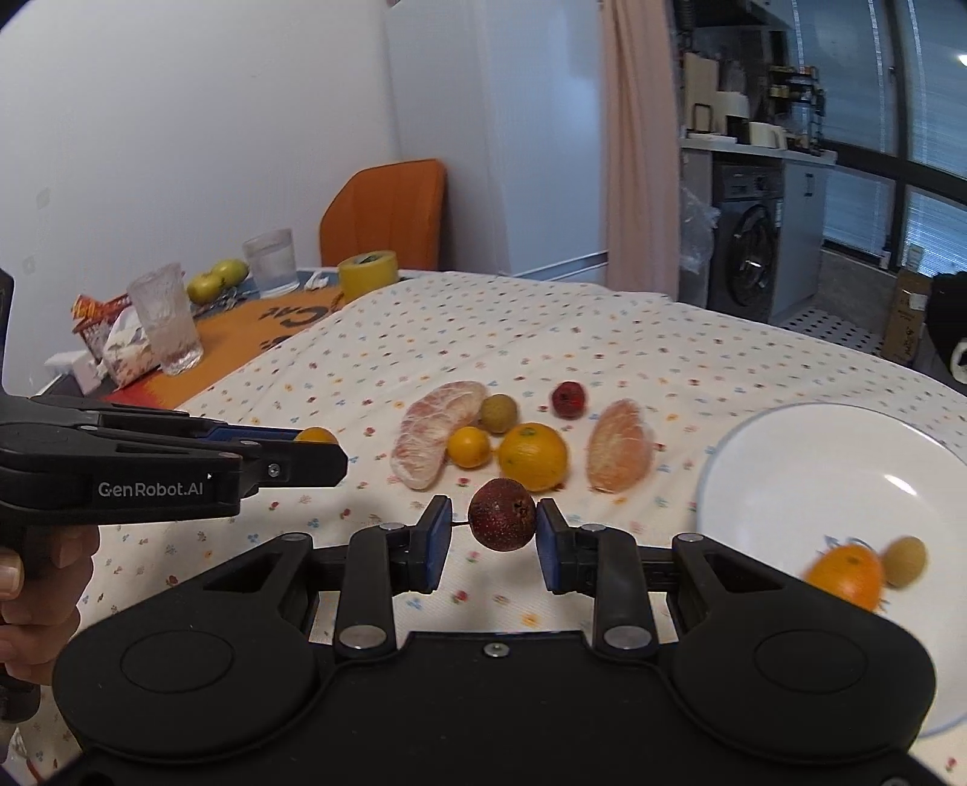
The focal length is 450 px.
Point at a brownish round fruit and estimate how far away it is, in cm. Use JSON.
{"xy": [500, 413], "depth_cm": 28.6}
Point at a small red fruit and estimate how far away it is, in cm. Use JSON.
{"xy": [568, 399], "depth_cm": 29.9}
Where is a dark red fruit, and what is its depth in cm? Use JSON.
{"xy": [502, 513], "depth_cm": 13.6}
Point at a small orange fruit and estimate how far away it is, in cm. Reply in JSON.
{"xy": [468, 447], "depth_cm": 26.3}
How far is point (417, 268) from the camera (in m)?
1.06
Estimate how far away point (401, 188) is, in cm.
108.6
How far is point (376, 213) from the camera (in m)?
1.14
